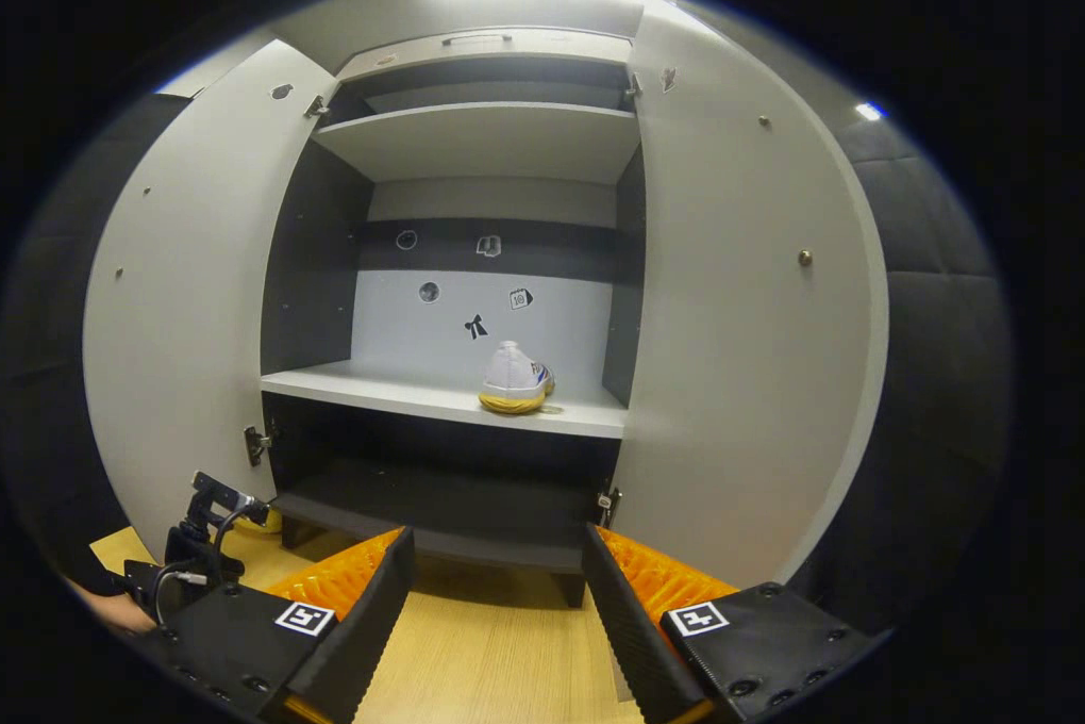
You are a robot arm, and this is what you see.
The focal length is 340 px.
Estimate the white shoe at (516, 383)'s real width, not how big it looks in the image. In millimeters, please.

Approx. 69 mm

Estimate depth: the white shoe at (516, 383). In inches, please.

Approx. 13.1 in

